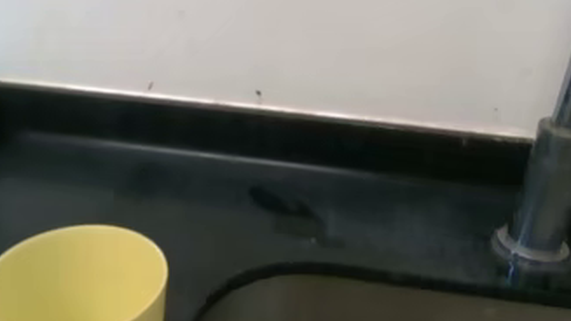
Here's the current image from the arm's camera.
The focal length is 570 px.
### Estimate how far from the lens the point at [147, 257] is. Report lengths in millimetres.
262

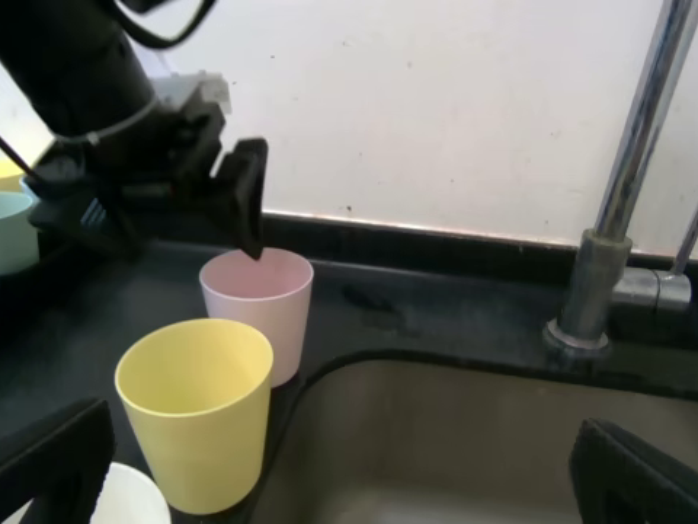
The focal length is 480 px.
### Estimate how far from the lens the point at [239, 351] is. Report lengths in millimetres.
270

